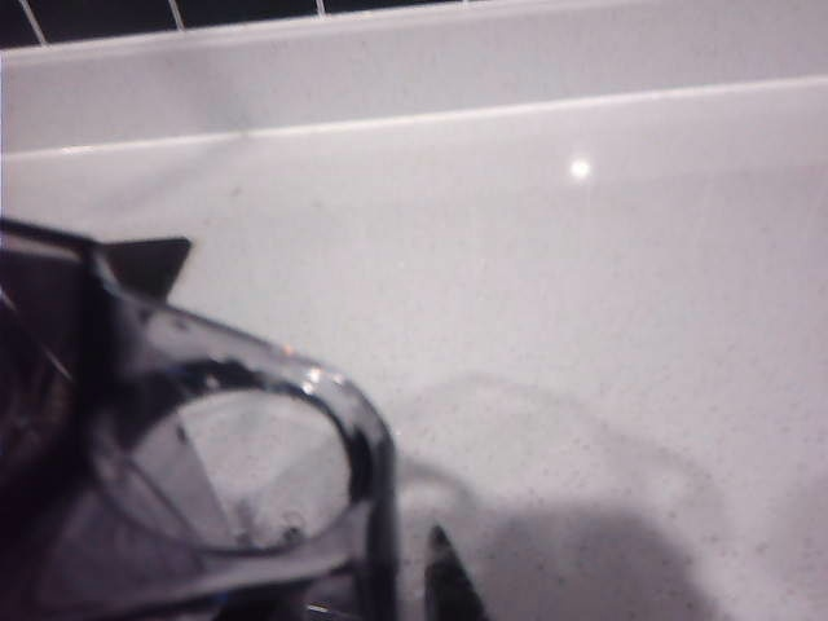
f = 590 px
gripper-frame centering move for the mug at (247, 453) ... 0.044 meters to the left / 0.046 meters down
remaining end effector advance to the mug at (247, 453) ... 0.063 meters
